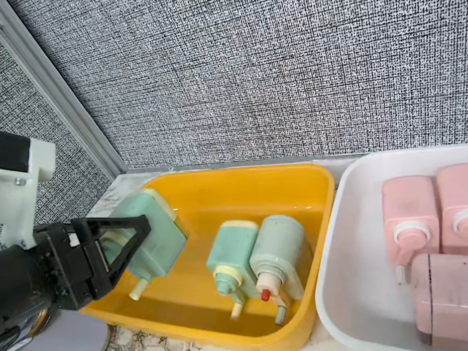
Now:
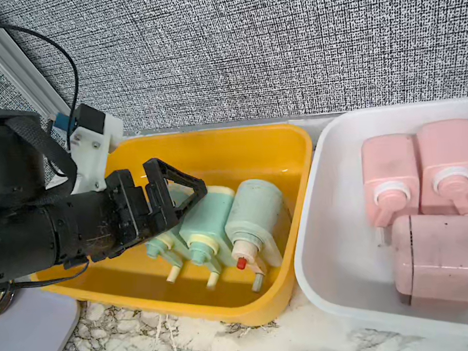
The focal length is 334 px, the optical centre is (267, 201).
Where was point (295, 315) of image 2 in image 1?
[316, 350]
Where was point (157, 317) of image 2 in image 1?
[181, 345]
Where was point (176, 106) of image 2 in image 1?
[208, 145]
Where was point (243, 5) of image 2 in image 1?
[272, 56]
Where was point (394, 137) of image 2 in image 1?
[413, 179]
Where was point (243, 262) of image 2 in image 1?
[266, 294]
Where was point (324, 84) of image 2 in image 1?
[348, 127]
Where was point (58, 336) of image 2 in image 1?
out of view
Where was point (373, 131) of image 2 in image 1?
[393, 172]
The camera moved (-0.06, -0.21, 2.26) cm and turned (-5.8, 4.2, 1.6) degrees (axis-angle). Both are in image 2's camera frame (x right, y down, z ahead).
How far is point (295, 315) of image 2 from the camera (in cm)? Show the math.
Match in image 1: (316, 350)
Lens distortion: small, but non-square pixels can throw off triangulation
Depth ≈ 36.6 cm
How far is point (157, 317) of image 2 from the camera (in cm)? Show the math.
Match in image 1: (181, 345)
Lens distortion: small, but non-square pixels can throw off triangulation
Depth ≈ 42.3 cm
